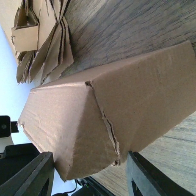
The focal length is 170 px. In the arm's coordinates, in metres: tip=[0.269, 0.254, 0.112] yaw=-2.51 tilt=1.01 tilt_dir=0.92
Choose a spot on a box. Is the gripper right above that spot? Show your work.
Box: at (122, 110)
Going straight down, the gripper lands at: (90, 161)
Offset right in the picture ≈ -0.003 m
Offset up in the picture ≈ 0.025 m
Picture right, in the arm's axes = (cos(yaw), sin(yaw)) = (cos(-2.51), sin(-2.51)) = (-0.807, -0.590)
Picture up, in the arm's axes = (-sin(yaw), cos(yaw)) = (0.590, -0.807)
Move = offset right * picture right + offset up * picture up = -0.003 * (-0.807, -0.590) + 0.025 * (0.590, -0.807) = (0.017, -0.018) m
Goal = tip + move = (0.269, 0.254) + (0.017, -0.018) = (0.286, 0.236) m
Distance to move = sqrt(0.017^2 + (-0.018)^2) = 0.025 m
Lined up (within 0.02 m)? 0.025 >= 0.02, so no
